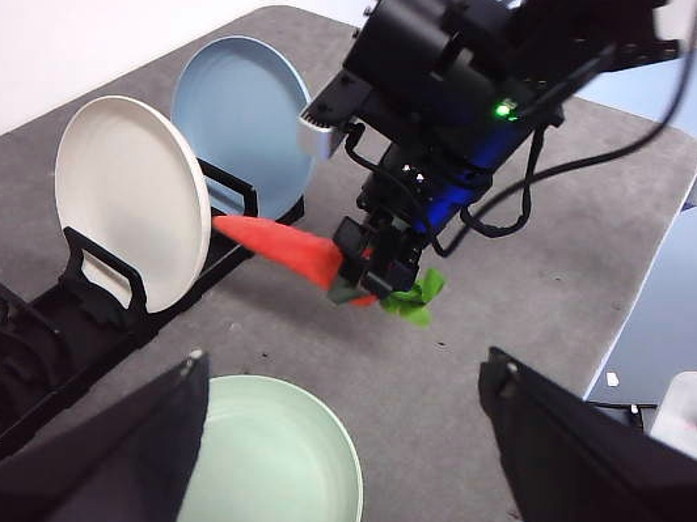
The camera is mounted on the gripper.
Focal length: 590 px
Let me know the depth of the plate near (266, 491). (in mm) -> approx. 464 millimetres
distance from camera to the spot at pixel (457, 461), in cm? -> approx. 48.5 centimetres
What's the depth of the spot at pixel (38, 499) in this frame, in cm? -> approx. 7.3 centimetres
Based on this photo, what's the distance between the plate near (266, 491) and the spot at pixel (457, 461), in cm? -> approx. 15.4 centimetres
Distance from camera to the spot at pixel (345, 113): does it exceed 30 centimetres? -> yep
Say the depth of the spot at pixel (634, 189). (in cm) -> approx. 73.2 centimetres
